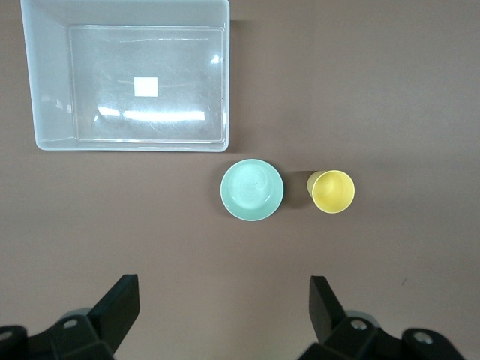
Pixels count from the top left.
The cup near (331,187) sits 57 cm from the camera.
The mint-green bowl is approximately 12 cm in width.
